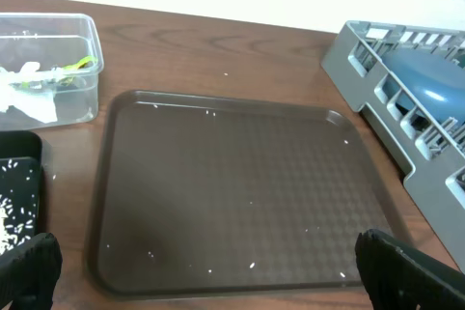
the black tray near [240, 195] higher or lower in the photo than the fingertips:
Higher.
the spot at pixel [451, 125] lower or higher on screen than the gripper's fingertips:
Higher.
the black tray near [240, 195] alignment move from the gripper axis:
Right: 0.041 m and down: 0.182 m.
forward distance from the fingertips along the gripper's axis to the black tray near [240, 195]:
0.270 m.
